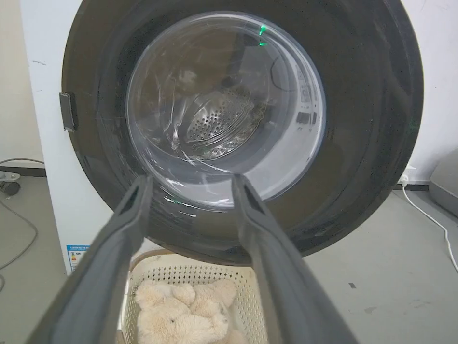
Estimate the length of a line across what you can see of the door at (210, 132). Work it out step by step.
Actual size ≈ 48.9 cm
Endpoints: (68, 132), (418, 132)
Size in the image = 418 - 68 = 350 px
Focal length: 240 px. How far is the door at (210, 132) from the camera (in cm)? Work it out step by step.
Depth = focal length × actual size / size in the image = 240 × 48.9 / 350 = 33.5 cm
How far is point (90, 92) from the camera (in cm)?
37.1
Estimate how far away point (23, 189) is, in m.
0.94
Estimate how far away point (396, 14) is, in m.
0.23
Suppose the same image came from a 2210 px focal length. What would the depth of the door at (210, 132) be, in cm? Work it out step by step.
Depth = focal length × actual size / size in the image = 2210 × 48.9 / 350 = 308.8 cm
